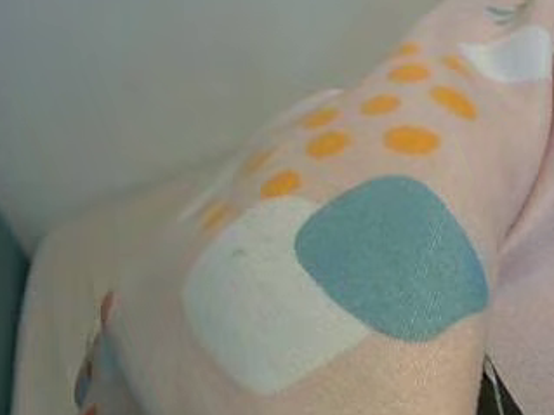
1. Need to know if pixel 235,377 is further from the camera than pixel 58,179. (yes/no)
no
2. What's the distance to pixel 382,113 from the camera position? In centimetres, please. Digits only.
10.5
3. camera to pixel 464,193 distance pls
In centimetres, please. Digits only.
8.8
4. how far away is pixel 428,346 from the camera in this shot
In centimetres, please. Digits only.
6.8
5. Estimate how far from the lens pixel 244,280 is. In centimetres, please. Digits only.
7.8
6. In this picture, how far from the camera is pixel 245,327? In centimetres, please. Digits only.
7.3
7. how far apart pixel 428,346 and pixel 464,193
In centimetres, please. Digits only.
2.7
